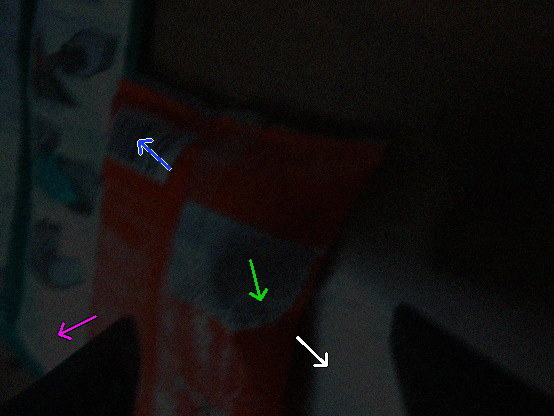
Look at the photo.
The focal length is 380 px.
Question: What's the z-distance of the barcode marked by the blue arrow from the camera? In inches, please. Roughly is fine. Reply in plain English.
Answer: About 5 inches.

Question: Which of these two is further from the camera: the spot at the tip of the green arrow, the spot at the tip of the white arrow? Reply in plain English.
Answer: My answer is the spot at the tip of the white arrow.

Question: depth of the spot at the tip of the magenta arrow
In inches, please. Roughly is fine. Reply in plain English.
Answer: Looks like 8 inches.

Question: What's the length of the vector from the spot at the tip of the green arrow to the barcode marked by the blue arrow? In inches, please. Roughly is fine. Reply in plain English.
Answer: 3 inches

